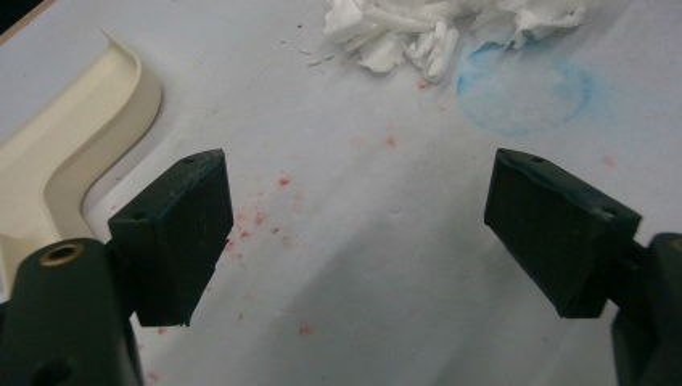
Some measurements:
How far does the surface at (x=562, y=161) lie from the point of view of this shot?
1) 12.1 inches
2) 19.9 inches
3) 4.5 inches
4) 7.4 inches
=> 3
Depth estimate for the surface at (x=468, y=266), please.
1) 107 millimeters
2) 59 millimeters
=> 1
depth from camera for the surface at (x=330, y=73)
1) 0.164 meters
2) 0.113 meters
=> 1
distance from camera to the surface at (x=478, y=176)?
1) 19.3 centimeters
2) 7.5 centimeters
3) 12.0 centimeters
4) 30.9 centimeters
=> 3
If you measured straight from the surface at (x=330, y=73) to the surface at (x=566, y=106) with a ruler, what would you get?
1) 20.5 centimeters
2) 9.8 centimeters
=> 2
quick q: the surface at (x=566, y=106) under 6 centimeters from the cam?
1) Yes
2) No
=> 2
